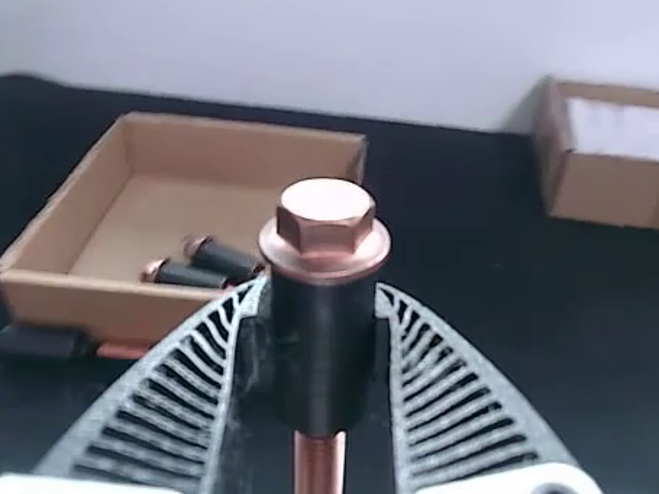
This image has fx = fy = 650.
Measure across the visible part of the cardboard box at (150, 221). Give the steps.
True size ~ 17.9 cm
Endpoints: (26, 322), (269, 126)
Size in pixels = sqrt((269 - 26)**2 + (322 - 126)**2) = 312 px
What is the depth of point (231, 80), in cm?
52.9
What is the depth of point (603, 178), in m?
0.427
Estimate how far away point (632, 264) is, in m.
0.406
